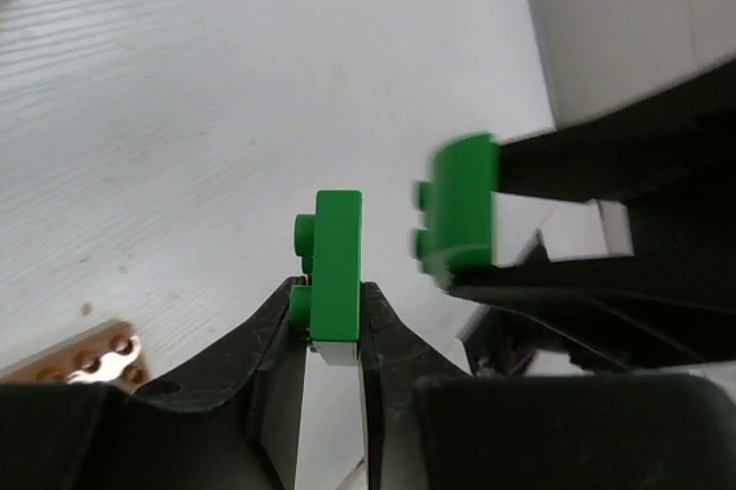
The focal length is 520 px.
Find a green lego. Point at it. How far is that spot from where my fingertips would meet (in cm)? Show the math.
Where the fingertips would meet: at (329, 291), depth ≈ 14.9 cm
Green lego: at (453, 243), depth ≈ 13.3 cm
Forward = object depth − fingertip depth = 13.3 − 14.9 = -1.6 cm
Right of the fingertips ≈ 3.3 cm
Down from the fingertips ≈ -1.4 cm
Straight-line distance = √(forward² + right² + down²) = √((-1.6)² + 3.3² + (-1.4)²) = 3.9 cm
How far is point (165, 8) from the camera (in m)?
0.264
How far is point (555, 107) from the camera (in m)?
0.659
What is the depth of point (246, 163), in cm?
30.1
